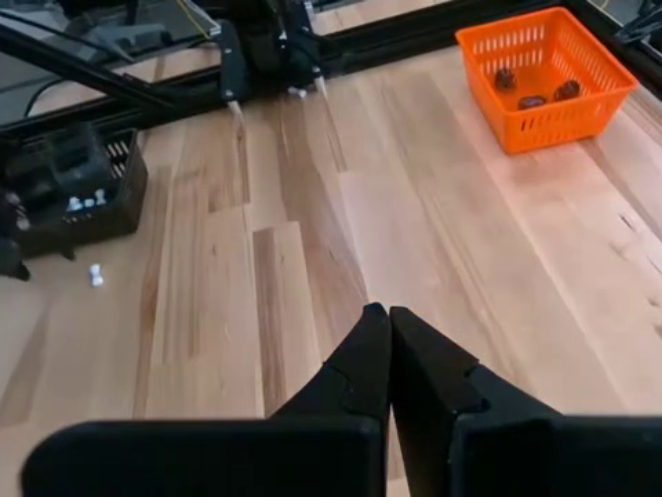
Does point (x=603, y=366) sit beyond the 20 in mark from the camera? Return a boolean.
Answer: false
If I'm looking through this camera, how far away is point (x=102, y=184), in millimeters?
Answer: It's roughly 318 mm from the lens.
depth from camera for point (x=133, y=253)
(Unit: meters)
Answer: That's 0.431 m.
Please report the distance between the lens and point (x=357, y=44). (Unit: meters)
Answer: The depth is 0.564 m.
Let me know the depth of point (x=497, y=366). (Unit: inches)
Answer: Approximately 11.5 in.
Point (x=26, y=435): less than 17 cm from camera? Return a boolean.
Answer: false
